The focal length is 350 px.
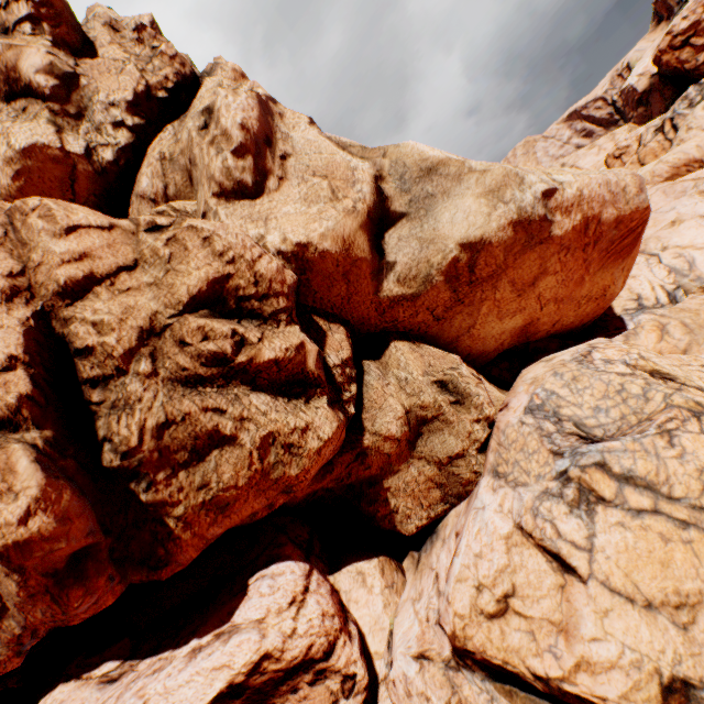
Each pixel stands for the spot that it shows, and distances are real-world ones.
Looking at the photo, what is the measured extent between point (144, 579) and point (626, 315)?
1574 cm

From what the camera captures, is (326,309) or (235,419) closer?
(235,419)

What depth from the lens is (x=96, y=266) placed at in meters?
6.61

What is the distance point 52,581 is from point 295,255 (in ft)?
24.0

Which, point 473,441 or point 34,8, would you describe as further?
point 34,8

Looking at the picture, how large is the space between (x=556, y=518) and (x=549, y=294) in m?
5.39

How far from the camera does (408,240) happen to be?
8.70 metres

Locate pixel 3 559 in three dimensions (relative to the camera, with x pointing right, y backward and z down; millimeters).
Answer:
(-4999, -5055, 2978)

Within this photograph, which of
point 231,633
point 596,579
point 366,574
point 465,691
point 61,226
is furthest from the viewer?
point 366,574

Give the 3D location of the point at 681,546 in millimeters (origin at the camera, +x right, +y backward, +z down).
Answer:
(5407, -5777, 3187)

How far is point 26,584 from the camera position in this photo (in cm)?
556

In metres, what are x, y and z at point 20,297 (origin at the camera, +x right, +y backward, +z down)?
(-5.85, -6.21, -0.96)

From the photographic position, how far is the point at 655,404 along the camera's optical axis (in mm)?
7184

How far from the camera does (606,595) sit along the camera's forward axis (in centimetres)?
576

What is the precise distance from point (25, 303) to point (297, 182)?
600 centimetres

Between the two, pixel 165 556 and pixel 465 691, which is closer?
pixel 465 691

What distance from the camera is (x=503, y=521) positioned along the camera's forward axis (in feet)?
23.7

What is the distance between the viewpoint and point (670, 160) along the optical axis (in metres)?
19.2

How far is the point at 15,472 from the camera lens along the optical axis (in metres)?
5.19

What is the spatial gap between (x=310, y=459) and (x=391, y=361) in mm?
3538

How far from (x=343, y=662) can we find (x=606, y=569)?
6.45 metres

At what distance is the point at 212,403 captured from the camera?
7012mm

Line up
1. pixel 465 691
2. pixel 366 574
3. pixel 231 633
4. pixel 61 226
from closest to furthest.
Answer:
pixel 61 226 < pixel 465 691 < pixel 231 633 < pixel 366 574
